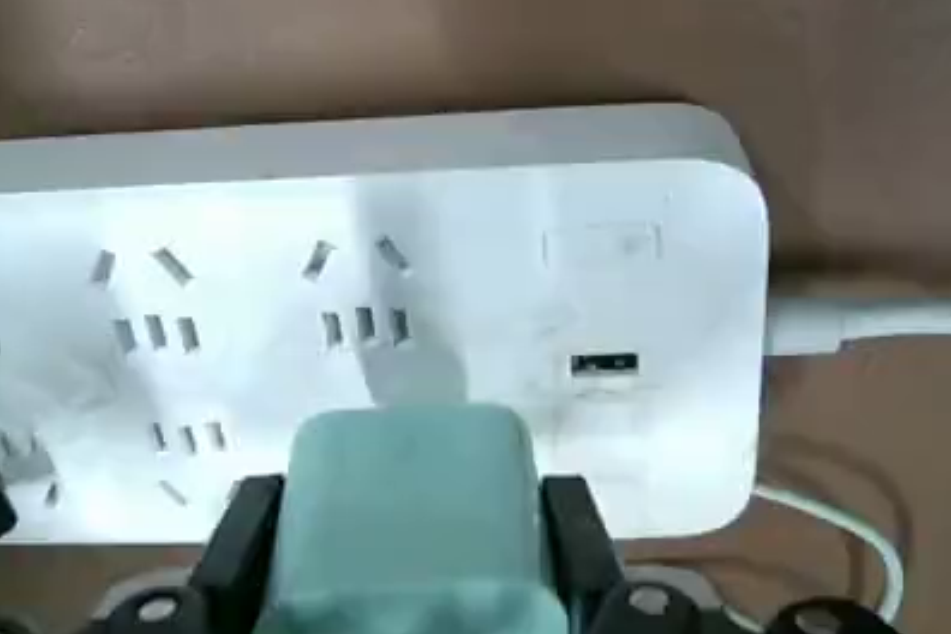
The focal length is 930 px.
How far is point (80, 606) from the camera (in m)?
0.252
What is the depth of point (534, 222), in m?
0.162
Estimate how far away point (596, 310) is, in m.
0.169
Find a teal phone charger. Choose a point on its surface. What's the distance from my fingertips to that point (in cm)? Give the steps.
Where the fingertips would meet: pixel (423, 512), depth ≈ 15.6 cm
Teal phone charger: pixel (407, 553), depth ≈ 12.5 cm
Ahead = object depth - fingertip depth = 12.5 - 15.6 = -3.1 cm
Right of the fingertips ≈ 0.0 cm
Down from the fingertips ≈ -0.5 cm
Straight-line distance = √(ahead² + right² + down²) = √((-3.1)² + 0.0² + (-0.5)²) = 3.1 cm
